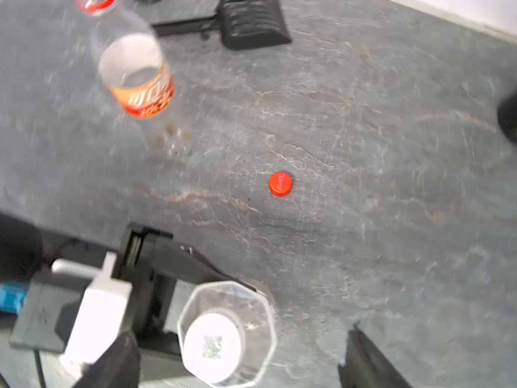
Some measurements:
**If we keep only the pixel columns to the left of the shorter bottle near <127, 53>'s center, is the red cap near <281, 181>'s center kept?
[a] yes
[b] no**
[b] no

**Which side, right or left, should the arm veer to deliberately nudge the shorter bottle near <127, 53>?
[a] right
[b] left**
[b] left

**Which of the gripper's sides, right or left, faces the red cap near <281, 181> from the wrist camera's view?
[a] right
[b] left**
[a] right

